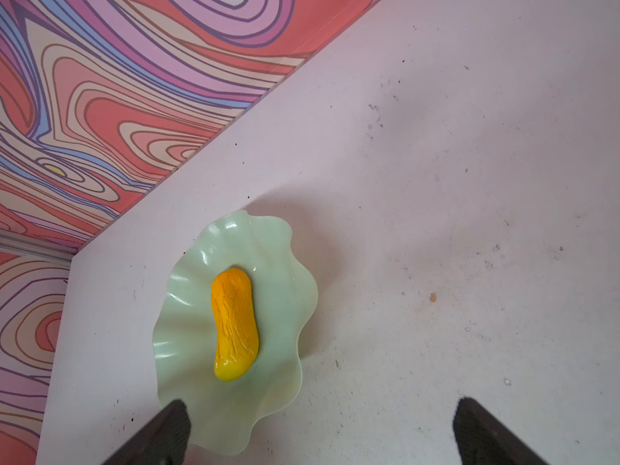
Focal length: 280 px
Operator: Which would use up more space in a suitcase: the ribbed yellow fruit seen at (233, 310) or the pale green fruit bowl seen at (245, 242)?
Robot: The pale green fruit bowl
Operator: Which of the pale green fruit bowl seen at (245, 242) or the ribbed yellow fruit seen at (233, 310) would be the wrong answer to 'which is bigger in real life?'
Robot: The ribbed yellow fruit
